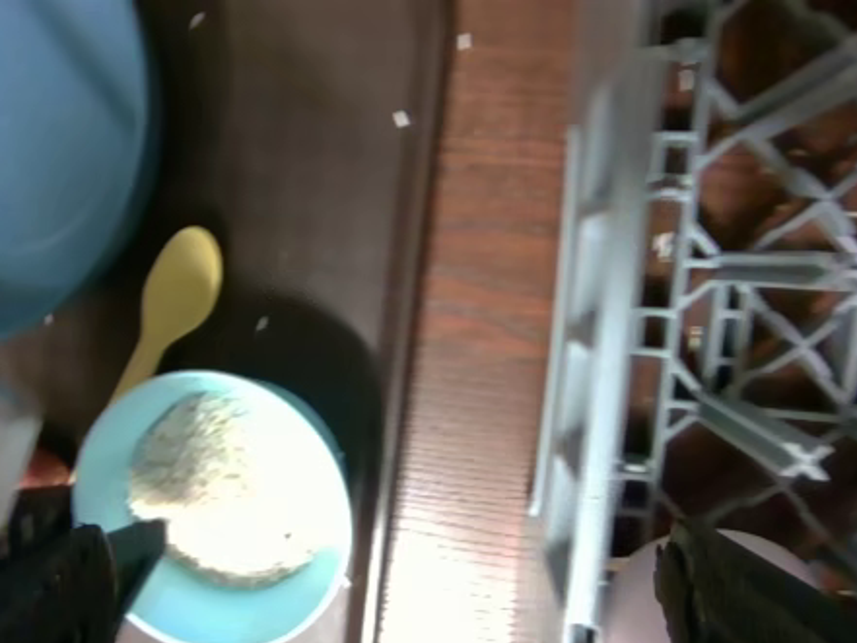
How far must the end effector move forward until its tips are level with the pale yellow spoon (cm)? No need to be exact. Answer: 20
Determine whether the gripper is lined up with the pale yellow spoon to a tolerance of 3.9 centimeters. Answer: No.
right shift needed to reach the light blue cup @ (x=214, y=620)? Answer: No.
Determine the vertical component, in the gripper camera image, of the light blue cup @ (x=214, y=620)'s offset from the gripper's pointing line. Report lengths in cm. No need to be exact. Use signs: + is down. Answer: +15
